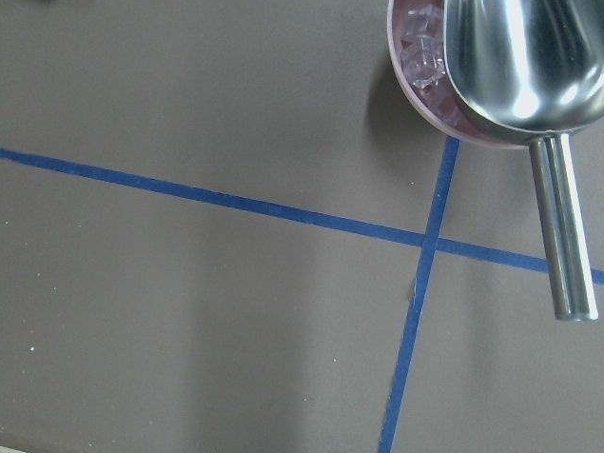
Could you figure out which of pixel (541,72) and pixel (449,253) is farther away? pixel (449,253)
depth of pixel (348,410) 34 cm
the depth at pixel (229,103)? 34 cm
